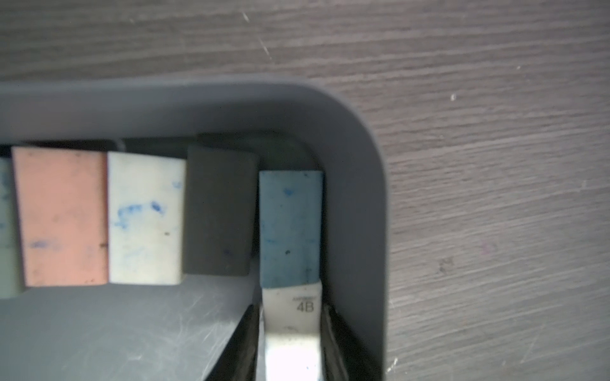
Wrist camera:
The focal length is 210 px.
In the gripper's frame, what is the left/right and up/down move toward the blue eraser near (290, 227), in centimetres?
Left 0.3 cm, then up 3.6 cm

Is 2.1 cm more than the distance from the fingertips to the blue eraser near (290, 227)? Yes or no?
No

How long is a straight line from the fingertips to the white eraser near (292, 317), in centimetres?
About 0.8 cm

